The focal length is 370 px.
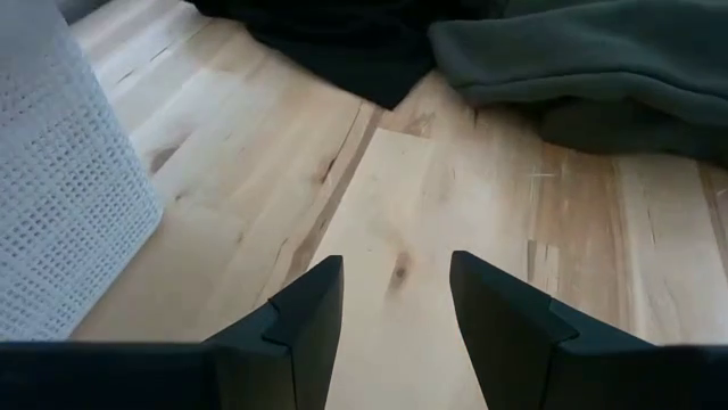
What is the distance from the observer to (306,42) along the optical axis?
1.079 ft

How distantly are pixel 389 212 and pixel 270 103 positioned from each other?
0.147m

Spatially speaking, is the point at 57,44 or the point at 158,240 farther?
the point at 158,240

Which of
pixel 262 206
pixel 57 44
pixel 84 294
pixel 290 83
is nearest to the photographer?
pixel 57 44

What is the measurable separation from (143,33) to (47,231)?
0.300 meters

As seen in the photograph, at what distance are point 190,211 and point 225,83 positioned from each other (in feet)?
0.458

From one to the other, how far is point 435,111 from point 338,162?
3.66 inches

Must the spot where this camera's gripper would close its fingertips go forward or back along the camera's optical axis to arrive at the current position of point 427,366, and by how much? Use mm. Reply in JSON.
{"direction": "forward", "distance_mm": 71}

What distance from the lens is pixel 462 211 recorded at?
9.36 inches

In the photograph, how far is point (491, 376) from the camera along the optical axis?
0.080 metres

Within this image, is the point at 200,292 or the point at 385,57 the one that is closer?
the point at 200,292

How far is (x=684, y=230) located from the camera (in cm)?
22.6

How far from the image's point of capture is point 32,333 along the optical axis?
0.542 feet

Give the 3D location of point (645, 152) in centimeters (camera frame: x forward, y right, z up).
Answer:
(26.3, 20.1, 4.1)

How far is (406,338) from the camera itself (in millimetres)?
189

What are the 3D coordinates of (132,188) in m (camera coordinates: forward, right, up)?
(0.198, -0.127, 0.011)

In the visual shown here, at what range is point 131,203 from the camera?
0.200 meters

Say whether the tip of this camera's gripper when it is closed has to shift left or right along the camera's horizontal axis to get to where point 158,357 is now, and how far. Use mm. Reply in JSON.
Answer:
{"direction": "left", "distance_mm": 30}

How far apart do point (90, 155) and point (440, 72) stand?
26.6cm

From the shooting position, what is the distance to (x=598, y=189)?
246 millimetres

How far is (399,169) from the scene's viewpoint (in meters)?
0.260

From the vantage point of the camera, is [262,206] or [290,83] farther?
[290,83]

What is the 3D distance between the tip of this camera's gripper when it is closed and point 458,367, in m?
0.099

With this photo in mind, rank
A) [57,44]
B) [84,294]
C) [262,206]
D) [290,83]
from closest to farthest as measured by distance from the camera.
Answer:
[57,44] → [84,294] → [262,206] → [290,83]

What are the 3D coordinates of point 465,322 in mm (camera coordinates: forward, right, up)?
(94, 25, -29)

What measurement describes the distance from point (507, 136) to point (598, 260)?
0.110m

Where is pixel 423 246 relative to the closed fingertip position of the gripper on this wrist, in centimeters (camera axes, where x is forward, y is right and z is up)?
(11.3, 2.4, -0.4)
